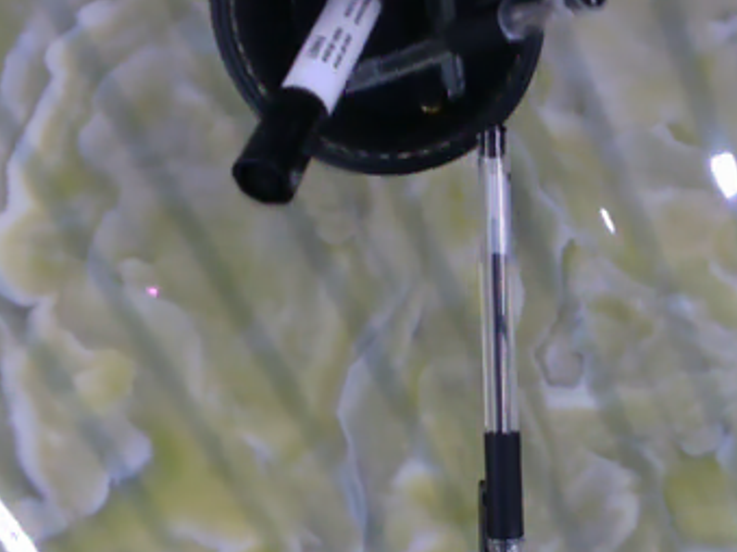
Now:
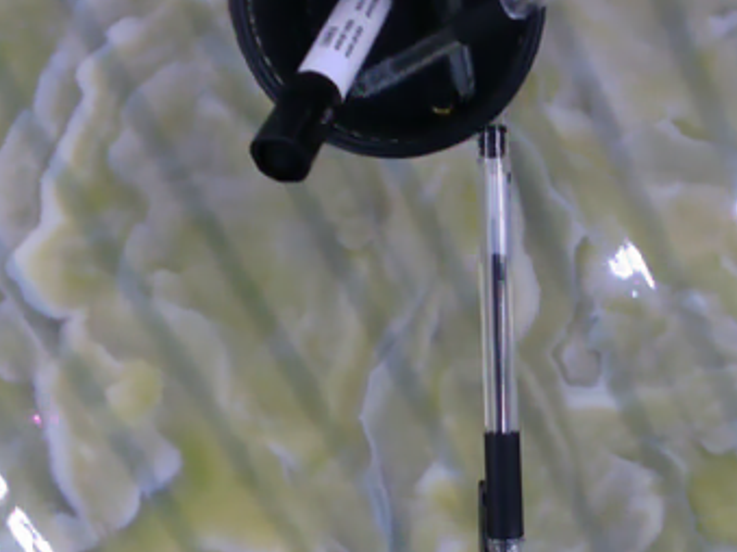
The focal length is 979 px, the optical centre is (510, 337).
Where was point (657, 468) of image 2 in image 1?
[636, 468]
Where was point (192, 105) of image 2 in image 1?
[167, 91]
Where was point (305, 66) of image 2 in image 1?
[290, 80]
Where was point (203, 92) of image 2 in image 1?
[178, 78]
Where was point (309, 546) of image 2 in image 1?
[282, 536]
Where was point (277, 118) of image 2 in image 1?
[261, 136]
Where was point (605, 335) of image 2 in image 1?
[588, 337]
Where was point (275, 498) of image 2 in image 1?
[248, 489]
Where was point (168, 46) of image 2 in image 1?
[142, 27]
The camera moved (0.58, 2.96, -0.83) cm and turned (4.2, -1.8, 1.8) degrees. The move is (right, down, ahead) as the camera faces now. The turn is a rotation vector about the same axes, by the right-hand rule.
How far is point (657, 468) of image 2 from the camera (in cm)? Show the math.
Same point in image 1: (636, 468)
Lens distortion: small
Corrected for the turn = (636, 468) rotated by (-4.2, 1.8, -1.8) degrees = (674, 538)
Disparity in y = 538 - 468 = 70 px
Pixels from centre = 538 - 337 = 201 px
Depth = (focal length · move down - pixels from centre · move ahead) / disparity = (979 · 2.96 - 201 · (-0.83)) / 70 = (2897.84 - (-166.83)) / 70 = 3064.67 / 70 = 43.8 cm
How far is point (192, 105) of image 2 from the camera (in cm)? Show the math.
Same point in image 1: (167, 91)
Lens distortion: small
Corrected for the turn = (167, 91) rotated by (-4.2, 1.8, -1.8) degrees = (200, 178)
Disparity in y = 178 - 105 = 73 px
Pixels from centre = 178 - 337 = -159 px
Depth = (focal length · move down - pixels from centre · move ahead) / disparity = (979 · 2.96 - (-159) · (-0.83)) / 73 = (2897.84 - 131.97) / 73 = 2765.87 / 73 = 37.9 cm
